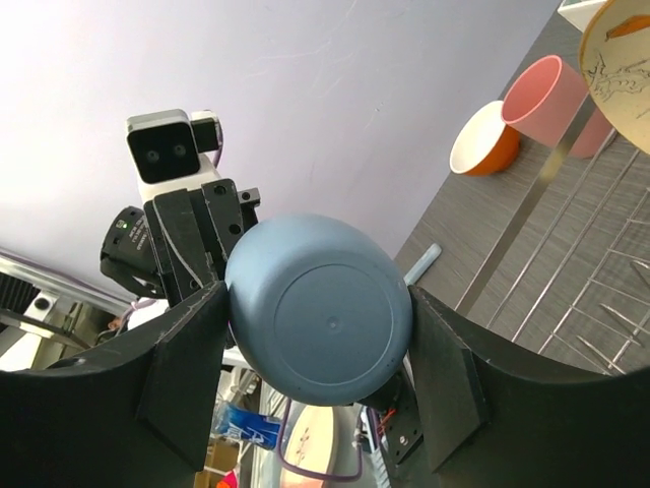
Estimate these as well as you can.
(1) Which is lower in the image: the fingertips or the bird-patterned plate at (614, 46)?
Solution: In the image, the fingertips appear lower than the bird-patterned plate at (614, 46).
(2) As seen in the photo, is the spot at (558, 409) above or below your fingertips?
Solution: In the photo, the spot at (558, 409) is below the fingertips.
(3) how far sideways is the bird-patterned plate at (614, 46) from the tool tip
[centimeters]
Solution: It's 17.8 cm to the right.
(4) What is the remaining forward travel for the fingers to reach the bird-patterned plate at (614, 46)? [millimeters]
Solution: Around 165 mm to go.
